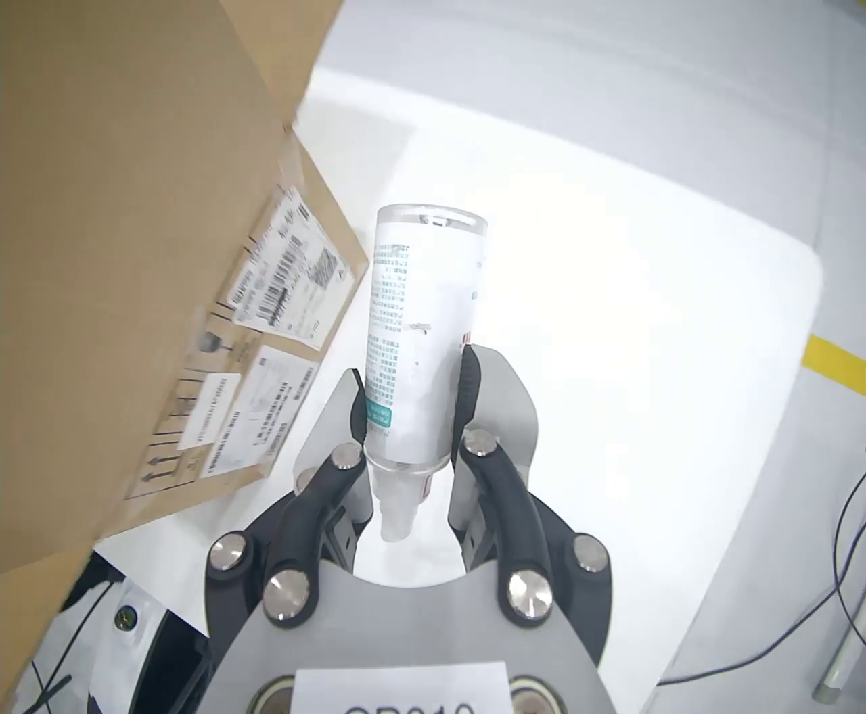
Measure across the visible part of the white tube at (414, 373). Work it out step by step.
Physical size ≈ 3.3 cm
Edges: (366, 369), (458, 377)
Size in pixels = √((458 − 366)² + (377 − 369)²) = 92 px
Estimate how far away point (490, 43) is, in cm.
33.3
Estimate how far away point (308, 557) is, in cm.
6.5
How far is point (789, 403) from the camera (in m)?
0.272
